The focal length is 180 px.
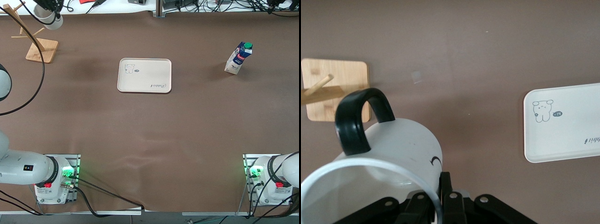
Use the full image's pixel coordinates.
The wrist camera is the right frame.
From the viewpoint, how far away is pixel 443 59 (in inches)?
18.57

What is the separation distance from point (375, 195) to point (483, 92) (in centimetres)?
37.9

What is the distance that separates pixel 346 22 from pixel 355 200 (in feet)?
1.479

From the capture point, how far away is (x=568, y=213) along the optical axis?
0.590m

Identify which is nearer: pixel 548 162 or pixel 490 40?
pixel 490 40

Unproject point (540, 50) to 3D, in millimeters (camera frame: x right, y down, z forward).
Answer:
(237, -170, 479)

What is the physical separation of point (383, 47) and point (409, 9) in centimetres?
11.5

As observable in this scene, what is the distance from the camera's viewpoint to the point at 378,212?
0.328 feet

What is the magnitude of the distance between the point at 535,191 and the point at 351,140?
0.609 metres

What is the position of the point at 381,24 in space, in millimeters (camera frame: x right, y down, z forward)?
(-177, -224, 448)

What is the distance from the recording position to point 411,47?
0.462m

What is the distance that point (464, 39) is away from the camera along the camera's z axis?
1.523ft

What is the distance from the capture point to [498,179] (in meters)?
0.551

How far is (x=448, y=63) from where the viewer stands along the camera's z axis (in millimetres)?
474

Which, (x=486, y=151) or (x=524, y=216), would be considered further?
(x=486, y=151)

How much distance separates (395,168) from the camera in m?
0.105

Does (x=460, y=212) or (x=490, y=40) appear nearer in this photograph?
(x=460, y=212)
